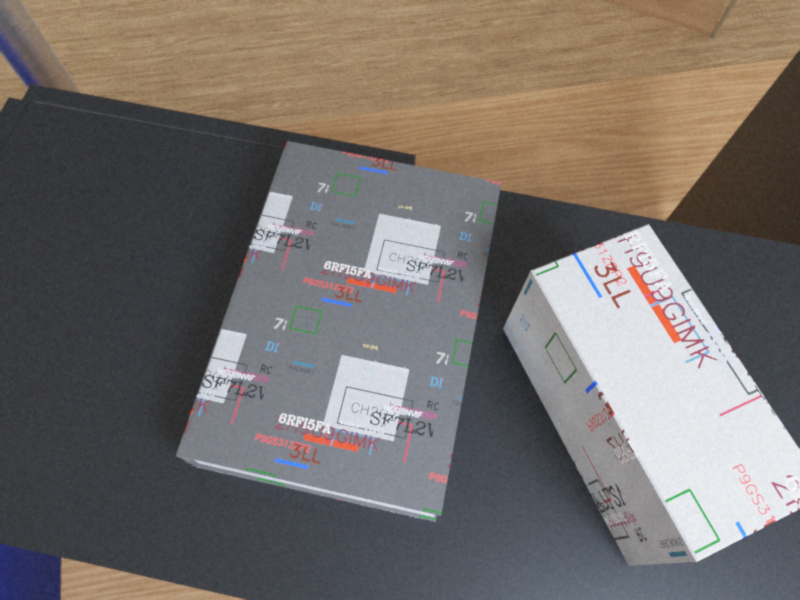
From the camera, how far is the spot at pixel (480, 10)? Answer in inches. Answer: 74.3 in
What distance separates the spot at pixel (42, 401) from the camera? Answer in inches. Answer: 13.2 in
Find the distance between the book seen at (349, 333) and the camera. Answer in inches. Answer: 12.6 in
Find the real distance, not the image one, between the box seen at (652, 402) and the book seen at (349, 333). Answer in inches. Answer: 5.6 in
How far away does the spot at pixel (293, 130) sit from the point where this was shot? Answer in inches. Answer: 35.9 in
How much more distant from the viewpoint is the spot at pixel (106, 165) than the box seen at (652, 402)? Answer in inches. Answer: 5.1 in
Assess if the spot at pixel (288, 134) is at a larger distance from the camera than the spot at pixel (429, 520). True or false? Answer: True
